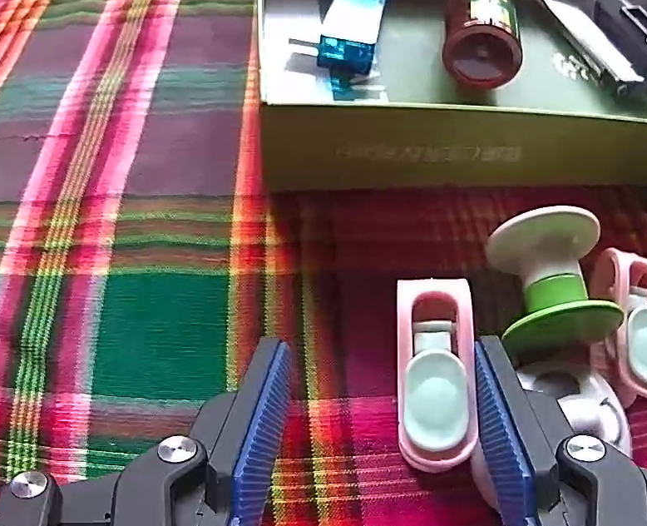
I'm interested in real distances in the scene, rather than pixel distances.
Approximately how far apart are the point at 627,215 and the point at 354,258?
10.6 centimetres

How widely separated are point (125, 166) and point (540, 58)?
0.605ft

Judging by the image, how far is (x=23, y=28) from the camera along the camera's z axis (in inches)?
8.01

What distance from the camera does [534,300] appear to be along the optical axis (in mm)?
124

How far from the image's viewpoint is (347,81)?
0.610 feet

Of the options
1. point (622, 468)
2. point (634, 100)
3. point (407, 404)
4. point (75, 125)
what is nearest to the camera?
point (622, 468)

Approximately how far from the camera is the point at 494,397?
9.3 cm

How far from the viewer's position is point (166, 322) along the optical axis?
136mm

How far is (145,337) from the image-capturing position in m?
0.133

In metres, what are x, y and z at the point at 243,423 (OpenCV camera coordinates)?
(-0.015, 0.029, 0.089)

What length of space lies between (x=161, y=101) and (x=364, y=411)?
13.2cm

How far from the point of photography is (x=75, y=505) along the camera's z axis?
7.2 cm

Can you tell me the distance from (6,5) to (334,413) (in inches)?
10.41

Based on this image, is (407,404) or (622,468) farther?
(407,404)

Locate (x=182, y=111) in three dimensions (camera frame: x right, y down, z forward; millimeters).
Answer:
(-53, -54, 177)

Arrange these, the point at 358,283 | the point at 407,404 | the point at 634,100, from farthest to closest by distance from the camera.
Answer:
the point at 634,100
the point at 358,283
the point at 407,404

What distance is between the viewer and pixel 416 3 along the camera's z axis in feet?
0.730

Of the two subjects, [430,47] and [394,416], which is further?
[430,47]

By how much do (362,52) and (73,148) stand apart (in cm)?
11.3

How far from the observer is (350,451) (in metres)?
0.121

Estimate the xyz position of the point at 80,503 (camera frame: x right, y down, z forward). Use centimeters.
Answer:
(-4.1, 4.1, 7.2)

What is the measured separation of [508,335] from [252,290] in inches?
2.75

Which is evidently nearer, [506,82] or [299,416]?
[299,416]
